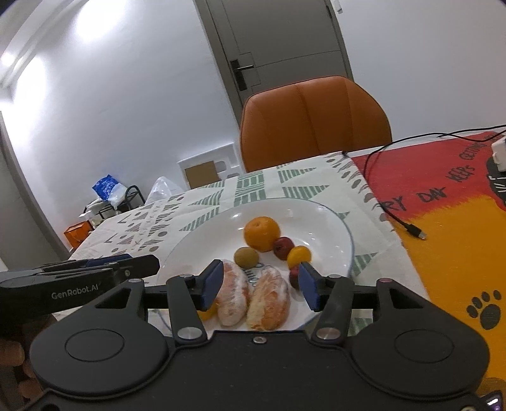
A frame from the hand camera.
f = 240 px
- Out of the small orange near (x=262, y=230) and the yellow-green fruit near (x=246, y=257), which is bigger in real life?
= small orange
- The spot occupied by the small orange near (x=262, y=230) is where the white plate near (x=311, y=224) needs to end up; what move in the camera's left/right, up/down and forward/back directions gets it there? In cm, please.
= left 5.6, then down 0.6, then back 0.2
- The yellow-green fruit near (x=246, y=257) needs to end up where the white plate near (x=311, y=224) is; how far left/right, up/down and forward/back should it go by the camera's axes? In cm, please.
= right 7.3, then up 3.5, then forward 0.9
